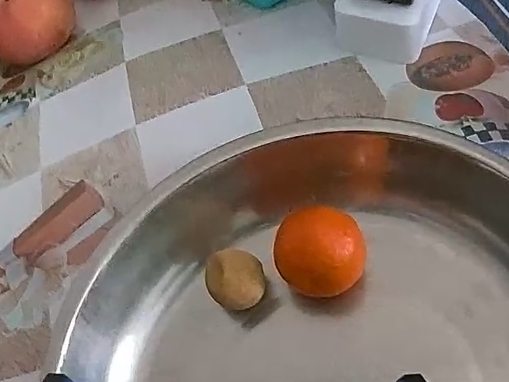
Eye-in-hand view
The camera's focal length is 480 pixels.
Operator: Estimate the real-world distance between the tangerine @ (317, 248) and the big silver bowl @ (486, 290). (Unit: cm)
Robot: About 7.7 cm.
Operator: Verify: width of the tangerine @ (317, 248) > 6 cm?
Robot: No.
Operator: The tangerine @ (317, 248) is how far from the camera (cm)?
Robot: About 17.7 cm.
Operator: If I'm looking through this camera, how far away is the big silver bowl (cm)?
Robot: About 18.0 cm.
